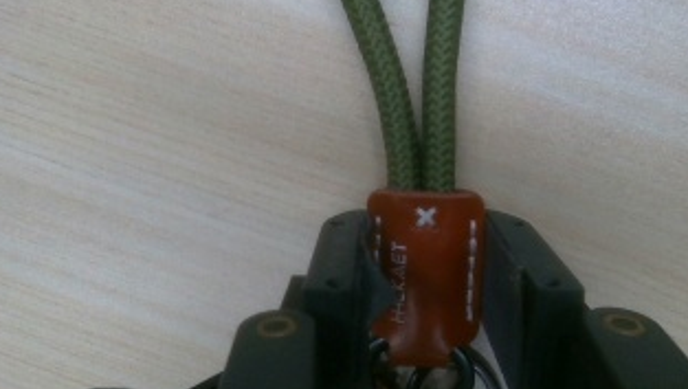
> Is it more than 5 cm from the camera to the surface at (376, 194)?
Yep
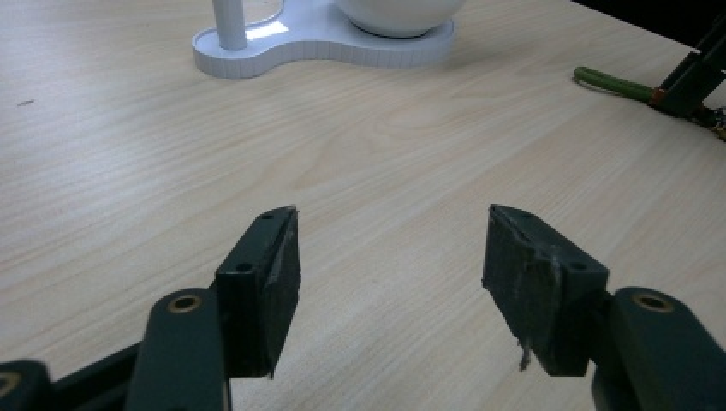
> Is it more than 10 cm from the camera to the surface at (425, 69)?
Yep
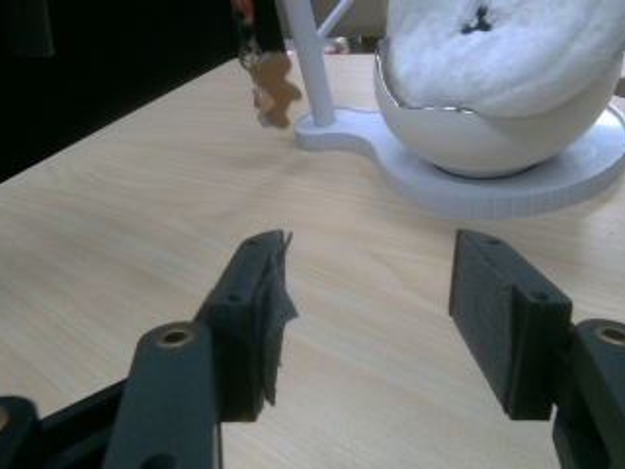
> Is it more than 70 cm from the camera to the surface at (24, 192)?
Nope
